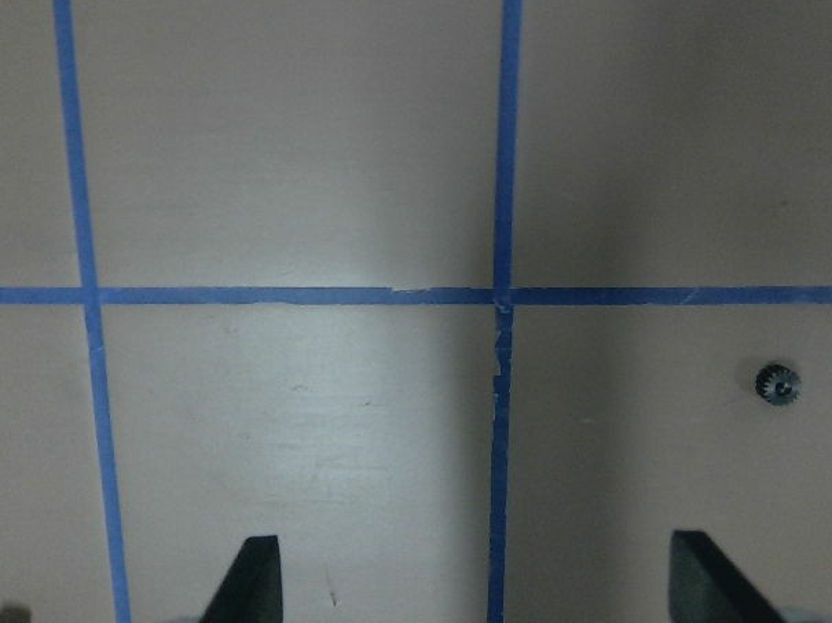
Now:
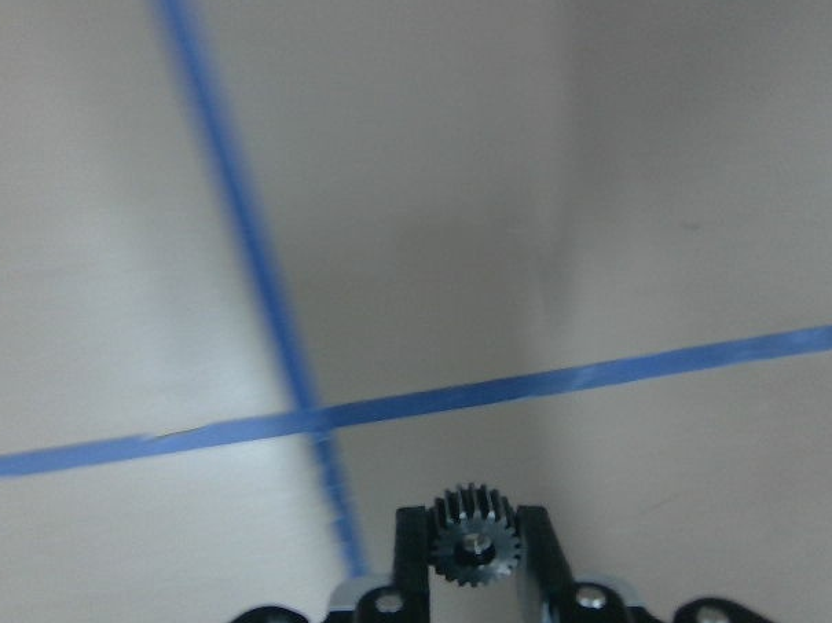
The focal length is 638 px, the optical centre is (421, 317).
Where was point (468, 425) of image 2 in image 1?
[684, 317]
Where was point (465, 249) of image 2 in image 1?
[712, 206]
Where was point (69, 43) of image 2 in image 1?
[537, 50]
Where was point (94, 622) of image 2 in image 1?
[411, 399]
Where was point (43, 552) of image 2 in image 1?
[401, 342]
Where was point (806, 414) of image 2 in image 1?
out of view
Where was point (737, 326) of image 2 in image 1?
out of view
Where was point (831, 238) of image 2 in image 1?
out of view
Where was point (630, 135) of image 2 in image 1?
[820, 161]
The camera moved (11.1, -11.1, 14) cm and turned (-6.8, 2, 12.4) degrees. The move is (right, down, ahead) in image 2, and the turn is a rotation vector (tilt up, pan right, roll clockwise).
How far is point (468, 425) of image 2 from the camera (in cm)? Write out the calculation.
Match in image 1: (684, 317)
Lens distortion: small
Corrected for the turn = (684, 317) rotated by (6.8, -2, -12.4) degrees = (647, 188)
Parallax in y = 188 − 425 = -237 px
Pixels from centre = 188 − 317 = -129 px
Depth = (focal length × move down − pixels from centre × move ahead) ÷ parallax = (638 × (-11.1) − (-129) × 14) ÷ (-237) = (-7081.8 − (-1806)) ÷ (-237) = -5275.8 ÷ (-237) = 22.3 cm
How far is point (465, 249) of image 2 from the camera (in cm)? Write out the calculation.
Match in image 1: (712, 206)
Lens distortion: small
Corrected for the turn = (712, 206) rotated by (6.8, -2, -12.4) degrees = (656, 69)
Parallax in x = 656 − 465 = 191 px
Pixels from centre = 656 − 421 = 235 px
Depth = (focal length × move right − pixels from centre × move ahead) ÷ parallax = (638 × 11.1 − 235 × 14) ÷ 191 = (7081.8 − 3290) ÷ 191 = 3791.8 ÷ 191 = 19.9 cm
